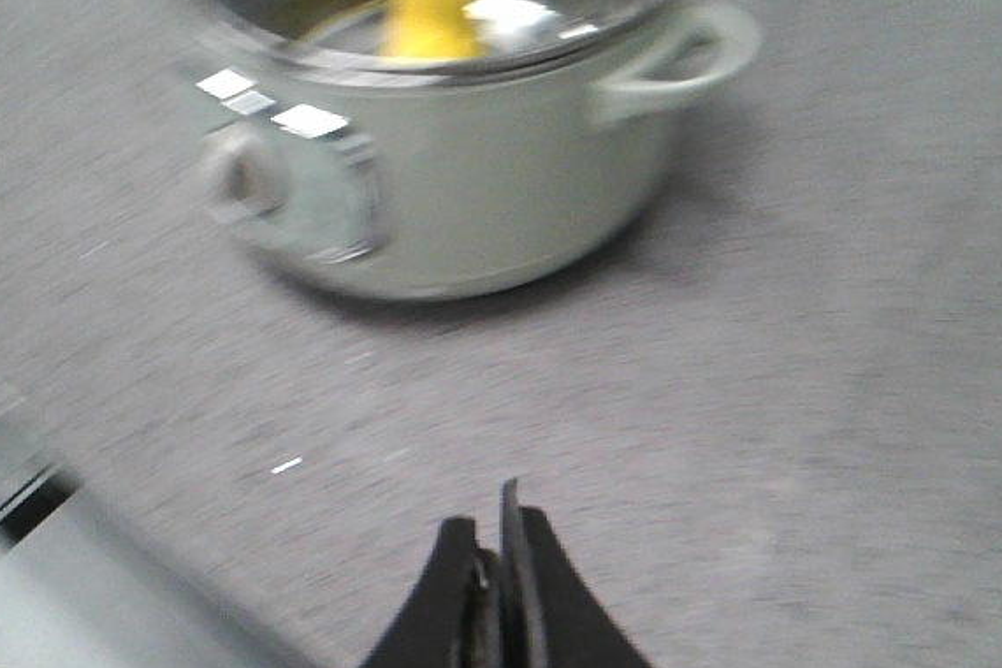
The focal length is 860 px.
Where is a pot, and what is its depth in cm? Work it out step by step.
Location: (382, 176)
Opposite edges: (204, 121), (665, 121)
Span in the image = 665 - 204 = 461 px
True span ~ 20.0 cm
Distance from the camera = focal length * true span / span in the image = 860 * 20.0 / 461 = 37.3 cm
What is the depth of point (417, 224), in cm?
36.7
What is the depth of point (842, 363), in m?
0.410
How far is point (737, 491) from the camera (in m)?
0.366
